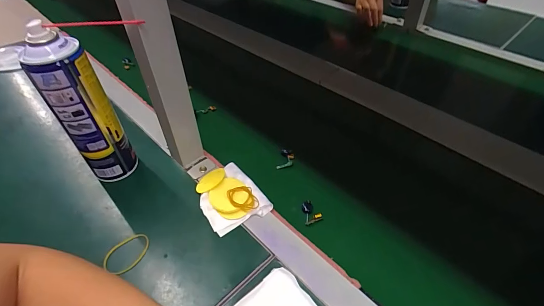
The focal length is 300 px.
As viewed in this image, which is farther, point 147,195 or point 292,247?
point 147,195

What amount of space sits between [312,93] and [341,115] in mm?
180

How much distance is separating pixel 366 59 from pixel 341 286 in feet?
2.887

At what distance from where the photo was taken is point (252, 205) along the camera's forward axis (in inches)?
16.38

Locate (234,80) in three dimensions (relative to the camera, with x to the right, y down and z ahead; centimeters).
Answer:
(-15.5, -30.0, 124.5)

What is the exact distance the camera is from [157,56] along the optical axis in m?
0.409

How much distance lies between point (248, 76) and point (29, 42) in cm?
91.1

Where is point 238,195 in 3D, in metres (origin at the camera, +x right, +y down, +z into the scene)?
(-0.047, 0.060, 0.426)

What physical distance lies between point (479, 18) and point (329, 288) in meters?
1.045

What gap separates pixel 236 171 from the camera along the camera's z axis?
0.472 m

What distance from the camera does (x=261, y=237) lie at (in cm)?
39.4

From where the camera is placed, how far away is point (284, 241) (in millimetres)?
391

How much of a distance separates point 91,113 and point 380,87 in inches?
20.87

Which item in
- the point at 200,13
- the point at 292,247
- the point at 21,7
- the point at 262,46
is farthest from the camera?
the point at 21,7

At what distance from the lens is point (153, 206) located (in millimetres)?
442

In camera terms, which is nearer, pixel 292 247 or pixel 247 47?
pixel 292 247

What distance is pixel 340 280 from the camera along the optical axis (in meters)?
0.353

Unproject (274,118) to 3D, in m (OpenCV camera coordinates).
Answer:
(0.010, -0.153, 1.358)

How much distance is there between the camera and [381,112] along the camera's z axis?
0.599 meters

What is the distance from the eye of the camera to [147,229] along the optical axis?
41.6cm

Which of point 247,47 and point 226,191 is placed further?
point 247,47

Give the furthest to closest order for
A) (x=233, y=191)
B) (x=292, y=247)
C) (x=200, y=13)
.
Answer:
(x=200, y=13) → (x=233, y=191) → (x=292, y=247)

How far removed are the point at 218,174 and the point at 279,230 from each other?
0.127m
